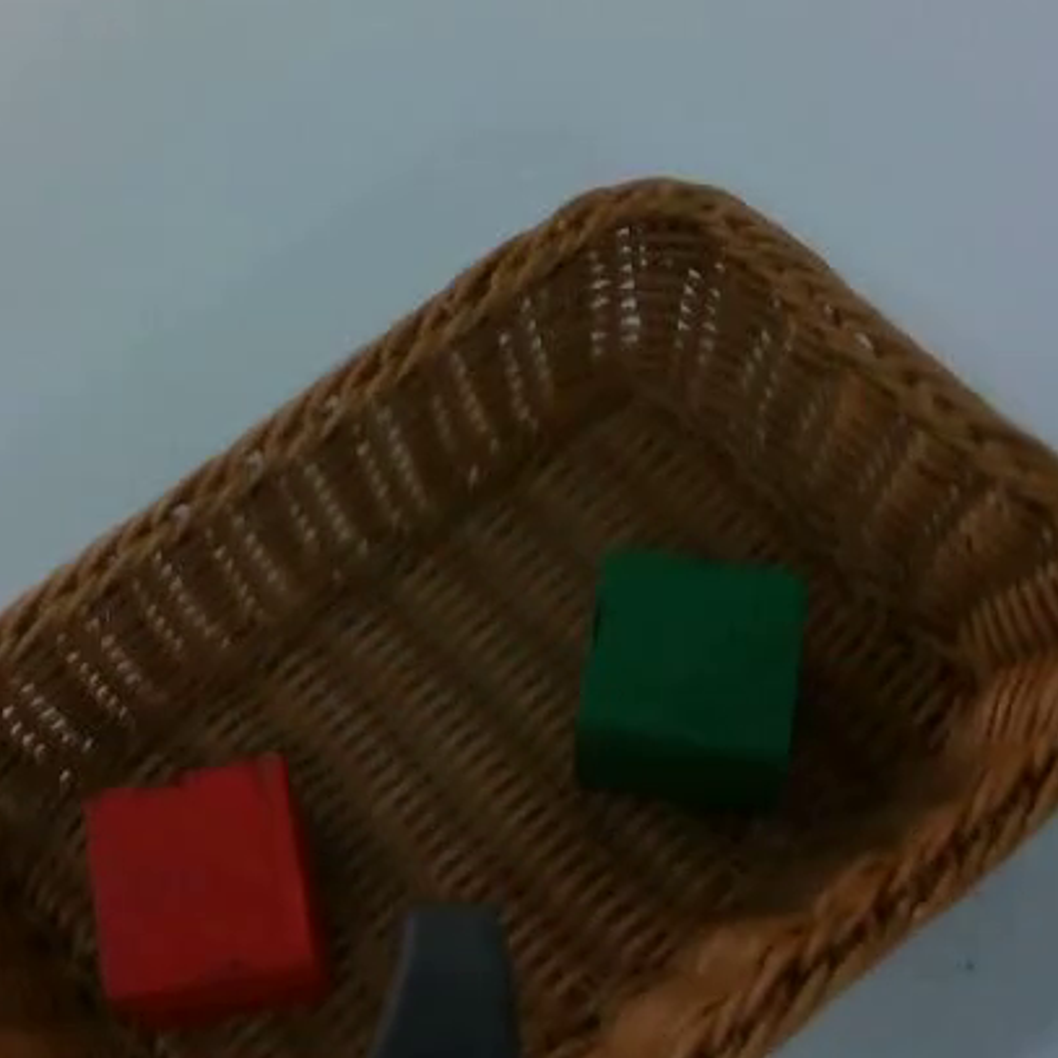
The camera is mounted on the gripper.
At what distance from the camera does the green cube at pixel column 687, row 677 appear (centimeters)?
Approximately 37.1 centimetres
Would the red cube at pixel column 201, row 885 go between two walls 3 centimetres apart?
No
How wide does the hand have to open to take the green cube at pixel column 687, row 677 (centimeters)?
Approximately 4.8 centimetres
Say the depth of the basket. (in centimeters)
Approximately 41.3 centimetres
